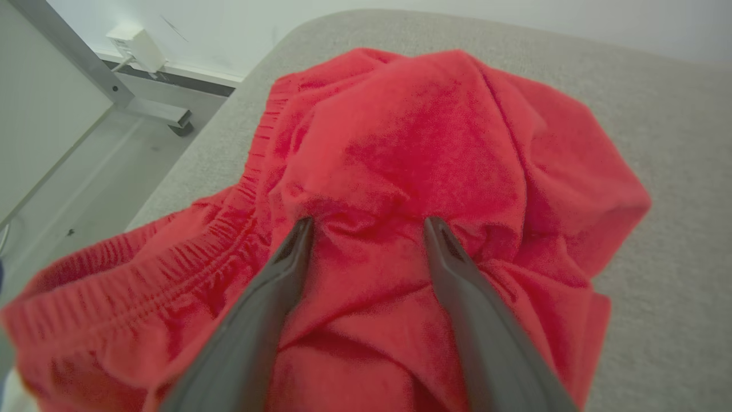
Is point (674, 207) out past 6 centimetres from the camera? True or false? Answer: true
Can you tell if point (125, 161) is more than 94 centimetres away from the camera? True or false? Answer: false
Point (614, 67) or point (114, 152), which one's closer? Answer: point (614, 67)
What is the Euclidean distance between point (614, 67) and point (656, 71) (cm)? A rough figure will do. Spell it out. Answer: three centimetres
What distance is point (656, 71) from the camera at (cm)? A rough figure will do. Spell it out. Answer: eighteen centimetres
